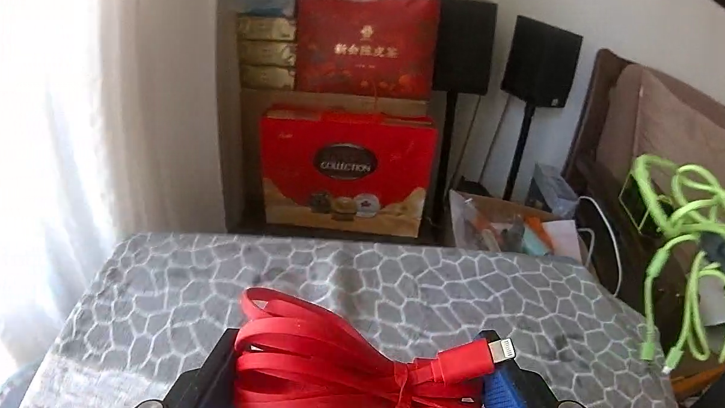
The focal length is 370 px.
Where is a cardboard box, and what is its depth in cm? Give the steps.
Location: (333, 170)
Opposite edges: (261, 162), (429, 178)
Size in the image = √((429 - 261)² + (178 - 162)²) = 169 px
Real size ≈ 32.2 cm
Distance from the camera = focal length · real size / size in the image = 370 · 32.2 / 169 = 70.5 cm
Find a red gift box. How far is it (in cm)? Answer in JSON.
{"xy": [360, 48], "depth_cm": 65.1}
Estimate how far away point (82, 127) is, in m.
0.325
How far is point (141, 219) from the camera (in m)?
0.456
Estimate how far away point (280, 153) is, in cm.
67.1
